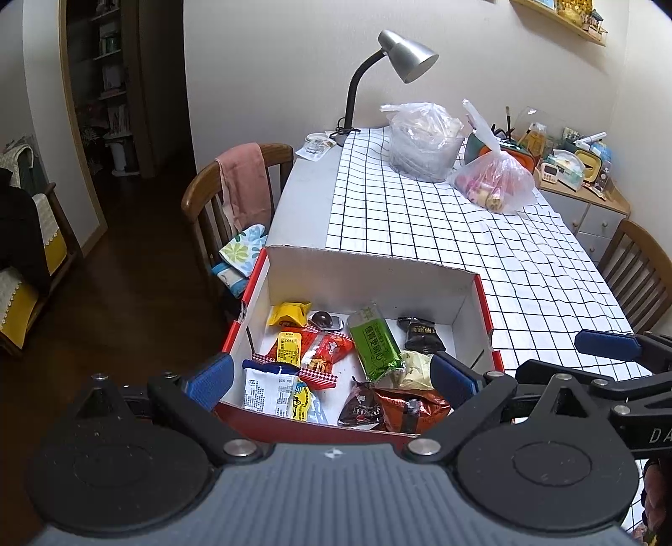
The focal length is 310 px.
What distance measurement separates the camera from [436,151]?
2.449ft

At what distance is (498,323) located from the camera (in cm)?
46.0

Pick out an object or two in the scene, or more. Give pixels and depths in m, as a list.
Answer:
- worktop [525, 269]: 0.566 m
- red box [485, 313]: 0.333 m

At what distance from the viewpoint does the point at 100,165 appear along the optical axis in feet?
8.049

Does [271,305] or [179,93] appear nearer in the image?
[271,305]

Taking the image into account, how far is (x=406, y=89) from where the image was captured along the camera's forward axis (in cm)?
97.0

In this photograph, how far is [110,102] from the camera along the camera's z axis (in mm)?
2106

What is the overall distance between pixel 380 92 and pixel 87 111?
10.429 ft

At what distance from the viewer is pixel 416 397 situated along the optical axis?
27.6cm

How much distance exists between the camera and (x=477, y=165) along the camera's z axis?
70.7 centimetres

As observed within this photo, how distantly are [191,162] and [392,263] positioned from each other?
274.7 cm

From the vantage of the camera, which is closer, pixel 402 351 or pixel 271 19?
pixel 402 351

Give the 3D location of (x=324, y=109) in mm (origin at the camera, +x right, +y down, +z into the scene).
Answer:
(-30, -625, 1033)

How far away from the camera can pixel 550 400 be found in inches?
2.64

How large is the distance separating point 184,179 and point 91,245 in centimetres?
98.2

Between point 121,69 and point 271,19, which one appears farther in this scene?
point 121,69

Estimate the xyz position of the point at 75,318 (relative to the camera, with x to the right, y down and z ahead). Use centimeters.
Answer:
(-133.8, 19.9, 122.5)

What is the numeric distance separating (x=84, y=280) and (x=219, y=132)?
1.208m
